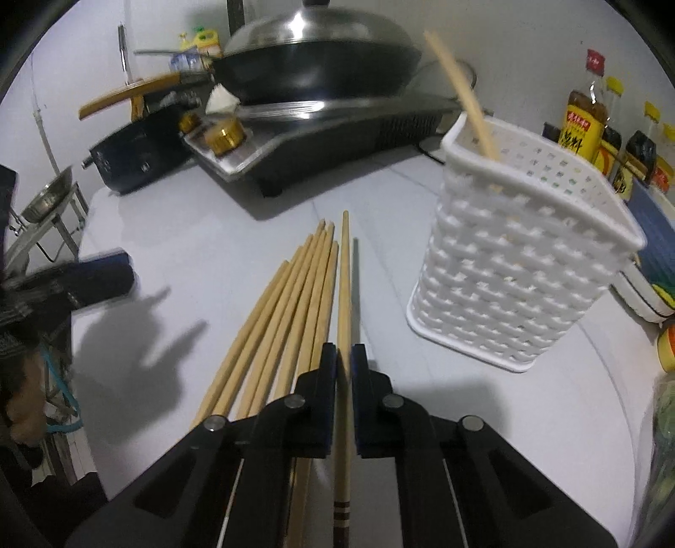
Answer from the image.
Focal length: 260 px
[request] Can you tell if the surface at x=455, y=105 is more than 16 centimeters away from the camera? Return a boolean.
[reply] True
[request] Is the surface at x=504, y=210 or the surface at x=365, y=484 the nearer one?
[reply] The surface at x=504, y=210.
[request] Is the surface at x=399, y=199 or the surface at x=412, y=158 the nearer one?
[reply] The surface at x=399, y=199.
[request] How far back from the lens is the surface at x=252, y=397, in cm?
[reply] 13.2 centimeters.
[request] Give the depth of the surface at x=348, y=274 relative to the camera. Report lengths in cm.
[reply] 17.2 centimeters.
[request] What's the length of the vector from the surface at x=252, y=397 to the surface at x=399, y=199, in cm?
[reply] 23.1 centimeters.
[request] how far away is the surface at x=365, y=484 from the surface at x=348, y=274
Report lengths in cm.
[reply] 13.0 centimeters.
